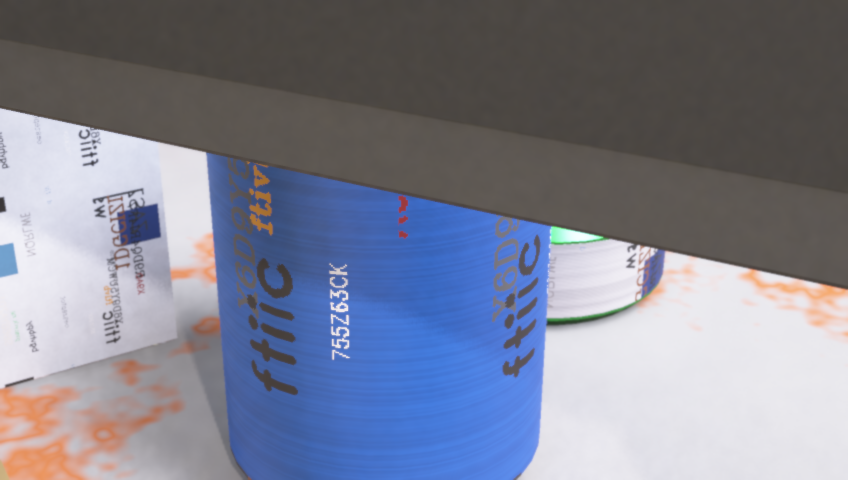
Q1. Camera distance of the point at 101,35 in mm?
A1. Close to 163 mm.

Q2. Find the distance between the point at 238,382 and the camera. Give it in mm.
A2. Roughly 277 mm.

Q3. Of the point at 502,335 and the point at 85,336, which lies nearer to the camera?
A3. The point at 502,335, it seems.

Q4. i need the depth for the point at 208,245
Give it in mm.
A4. Around 417 mm.

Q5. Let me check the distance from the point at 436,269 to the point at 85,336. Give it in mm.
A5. Roughly 140 mm.

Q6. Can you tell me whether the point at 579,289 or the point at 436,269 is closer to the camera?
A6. Looks like the point at 436,269.

